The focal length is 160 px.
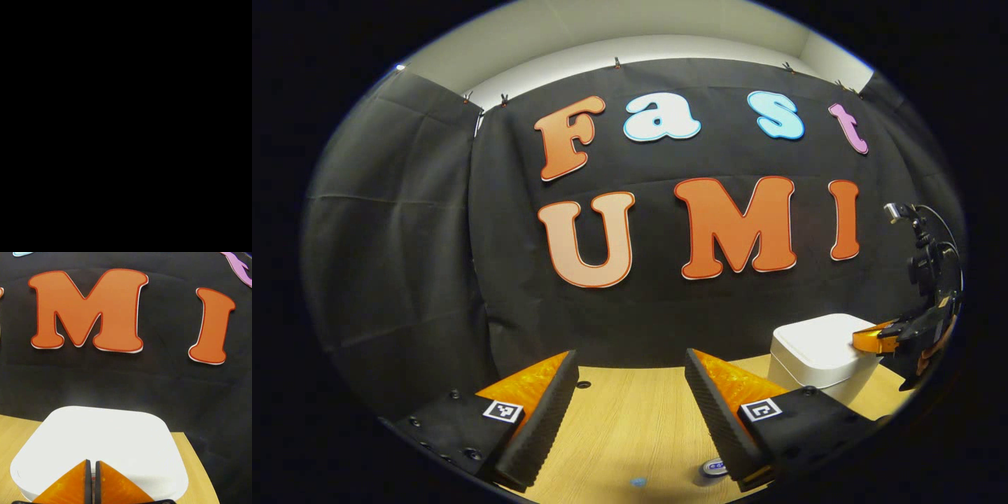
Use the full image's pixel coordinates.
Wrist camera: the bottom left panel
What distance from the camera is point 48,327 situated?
43.1cm

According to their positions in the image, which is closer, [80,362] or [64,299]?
[64,299]

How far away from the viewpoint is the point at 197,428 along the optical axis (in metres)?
0.63

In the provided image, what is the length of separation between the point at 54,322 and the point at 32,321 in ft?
0.27

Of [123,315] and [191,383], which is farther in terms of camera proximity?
[191,383]

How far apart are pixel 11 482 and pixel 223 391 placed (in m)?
0.83

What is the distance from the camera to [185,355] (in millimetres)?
484

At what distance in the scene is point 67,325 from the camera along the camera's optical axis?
433 mm

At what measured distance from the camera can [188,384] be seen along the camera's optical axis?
53.2 cm

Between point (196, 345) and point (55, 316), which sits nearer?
point (55, 316)

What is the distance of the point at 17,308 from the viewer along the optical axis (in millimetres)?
389

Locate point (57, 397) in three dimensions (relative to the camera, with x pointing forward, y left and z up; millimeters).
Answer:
(560, 262, -82)

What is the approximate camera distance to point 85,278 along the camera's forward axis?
36.6 centimetres

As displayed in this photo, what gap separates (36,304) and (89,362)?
11.07 inches

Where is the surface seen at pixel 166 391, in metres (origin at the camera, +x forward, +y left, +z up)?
(0.546, -0.143, -0.050)

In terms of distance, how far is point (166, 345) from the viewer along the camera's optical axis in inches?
18.53

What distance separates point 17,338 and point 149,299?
46.0 centimetres

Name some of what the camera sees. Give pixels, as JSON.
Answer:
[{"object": "white desktop bin", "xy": [114, 441]}]
